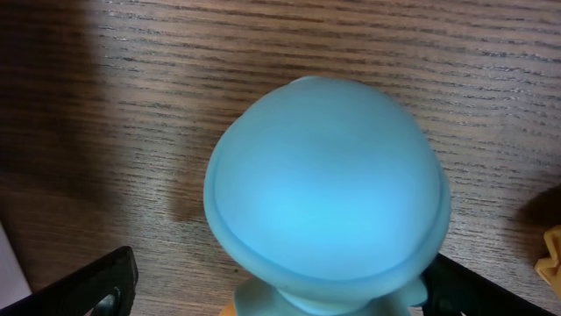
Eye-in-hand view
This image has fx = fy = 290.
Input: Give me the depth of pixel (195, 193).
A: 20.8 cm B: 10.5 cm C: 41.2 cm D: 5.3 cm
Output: B
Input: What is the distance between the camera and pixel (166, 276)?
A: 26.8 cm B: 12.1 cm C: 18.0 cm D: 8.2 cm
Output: B
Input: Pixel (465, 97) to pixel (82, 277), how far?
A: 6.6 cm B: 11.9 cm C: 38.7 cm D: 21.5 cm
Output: B
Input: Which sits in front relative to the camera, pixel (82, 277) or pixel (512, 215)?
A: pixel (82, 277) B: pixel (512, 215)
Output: A
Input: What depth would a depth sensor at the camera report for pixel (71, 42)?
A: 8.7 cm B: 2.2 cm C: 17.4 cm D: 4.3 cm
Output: A
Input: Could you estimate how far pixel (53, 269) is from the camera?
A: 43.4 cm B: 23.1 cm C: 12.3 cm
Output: C
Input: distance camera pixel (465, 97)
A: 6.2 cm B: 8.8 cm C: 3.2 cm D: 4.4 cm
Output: B
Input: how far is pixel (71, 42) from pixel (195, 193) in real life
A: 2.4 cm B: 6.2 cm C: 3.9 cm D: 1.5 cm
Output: B
